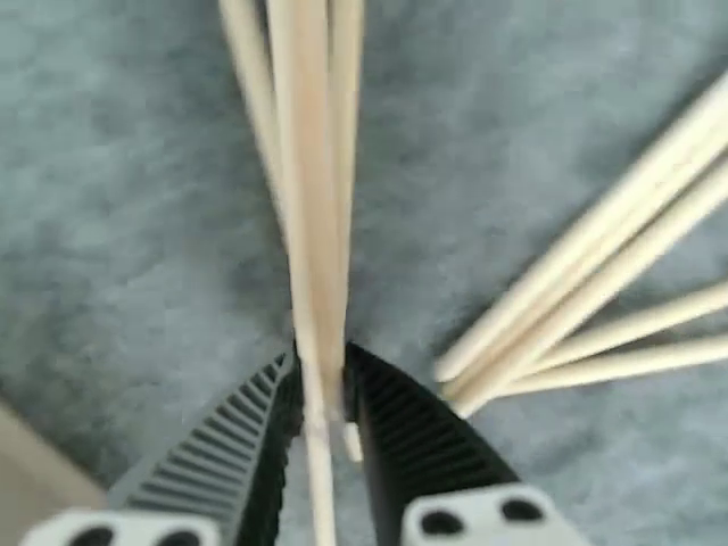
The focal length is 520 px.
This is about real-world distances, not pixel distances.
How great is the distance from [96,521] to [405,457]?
0.148 ft

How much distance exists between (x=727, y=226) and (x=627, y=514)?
0.335ft

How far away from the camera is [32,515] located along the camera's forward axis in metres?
0.150

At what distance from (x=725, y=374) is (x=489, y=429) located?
0.200 feet

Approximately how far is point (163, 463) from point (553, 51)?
0.098 meters

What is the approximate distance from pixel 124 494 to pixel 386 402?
47 millimetres

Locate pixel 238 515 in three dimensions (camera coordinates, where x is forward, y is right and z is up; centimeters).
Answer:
(7.4, -1.6, -3.6)

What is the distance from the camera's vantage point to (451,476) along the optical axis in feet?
0.260

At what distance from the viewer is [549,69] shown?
98 millimetres

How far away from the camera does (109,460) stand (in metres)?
0.158

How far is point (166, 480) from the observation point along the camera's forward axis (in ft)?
0.256

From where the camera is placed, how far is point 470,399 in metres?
0.138

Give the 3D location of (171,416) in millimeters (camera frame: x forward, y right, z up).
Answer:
(148, -52, -43)

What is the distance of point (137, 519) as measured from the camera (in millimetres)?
68

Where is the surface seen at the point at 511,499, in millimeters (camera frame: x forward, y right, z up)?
(72, 22, -32)

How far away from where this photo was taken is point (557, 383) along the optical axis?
0.440 ft

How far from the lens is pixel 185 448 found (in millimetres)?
86

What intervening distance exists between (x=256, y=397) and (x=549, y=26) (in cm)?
8.7
